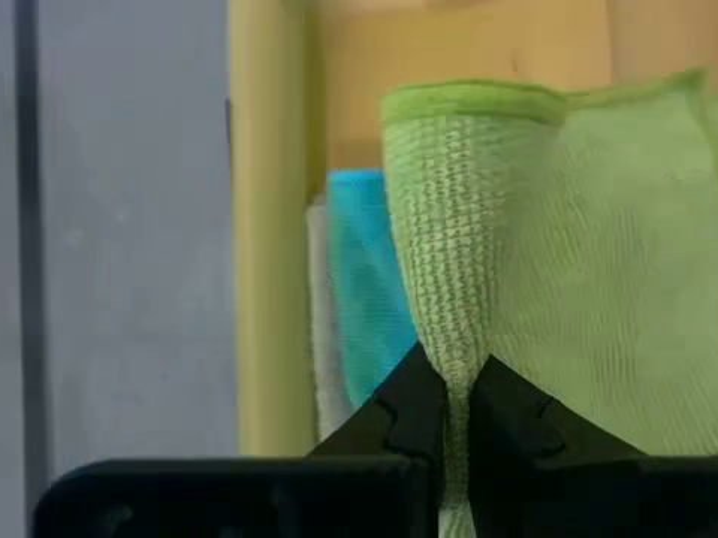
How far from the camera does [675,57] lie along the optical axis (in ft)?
0.601

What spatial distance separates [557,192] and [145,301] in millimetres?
203

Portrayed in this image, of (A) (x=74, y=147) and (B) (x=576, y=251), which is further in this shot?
(A) (x=74, y=147)

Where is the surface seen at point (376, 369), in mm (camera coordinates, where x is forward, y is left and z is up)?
(180, -7, -38)

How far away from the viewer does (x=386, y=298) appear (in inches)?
6.98

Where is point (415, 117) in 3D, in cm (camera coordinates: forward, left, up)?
(8.9, -1.0, 2.8)

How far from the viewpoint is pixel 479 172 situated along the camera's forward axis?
8.7 cm

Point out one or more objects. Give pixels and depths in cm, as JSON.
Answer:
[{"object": "green towel", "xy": [446, 351], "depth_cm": 8.5}, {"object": "teal towel", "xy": [370, 284], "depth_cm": 18.0}]

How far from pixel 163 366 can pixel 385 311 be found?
0.133 metres

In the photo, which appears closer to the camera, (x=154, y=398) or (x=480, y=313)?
(x=480, y=313)

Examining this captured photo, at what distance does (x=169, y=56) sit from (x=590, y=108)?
204 mm

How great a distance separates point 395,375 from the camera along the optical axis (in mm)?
83

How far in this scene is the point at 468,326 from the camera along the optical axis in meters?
0.085

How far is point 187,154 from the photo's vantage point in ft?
0.817

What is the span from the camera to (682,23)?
183mm

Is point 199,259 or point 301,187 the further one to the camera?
point 199,259

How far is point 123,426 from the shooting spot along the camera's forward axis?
0.257 meters

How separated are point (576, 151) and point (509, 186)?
0.099 m
